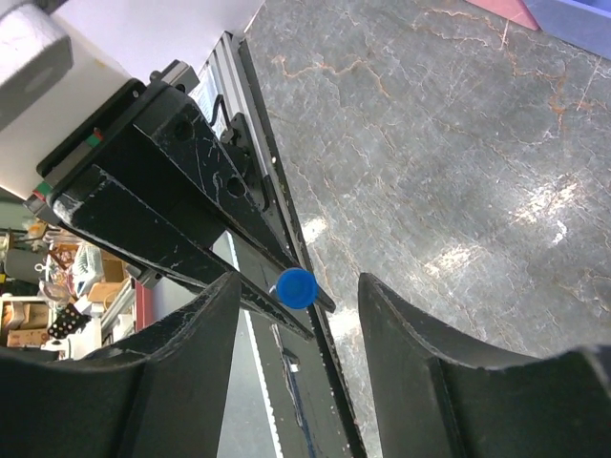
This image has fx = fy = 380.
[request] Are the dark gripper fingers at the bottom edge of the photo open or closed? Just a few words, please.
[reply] They are open.
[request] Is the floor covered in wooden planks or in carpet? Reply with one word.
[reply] Neither
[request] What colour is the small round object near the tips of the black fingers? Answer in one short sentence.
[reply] The small round object is blue.
